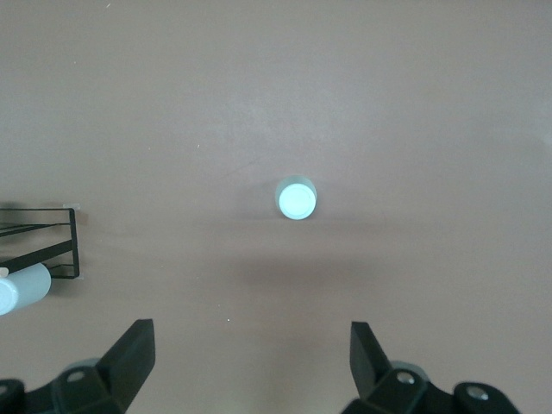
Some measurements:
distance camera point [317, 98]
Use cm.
Point [317, 98] appears at a camera distance of 57.0 cm.
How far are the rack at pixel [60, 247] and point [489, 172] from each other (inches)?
A string stretched from the rack at pixel [60, 247] to point [489, 172] would measure 30.0 in.
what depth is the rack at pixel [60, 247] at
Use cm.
In this image, the depth of the rack at pixel [60, 247] is roughly 57.8 cm.
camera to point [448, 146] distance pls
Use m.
Measured from the camera, point [448, 146] is 0.575 m away.
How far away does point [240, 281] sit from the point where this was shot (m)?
Point [240, 281] has a depth from the camera of 0.618 m.
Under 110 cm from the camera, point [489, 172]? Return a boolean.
True
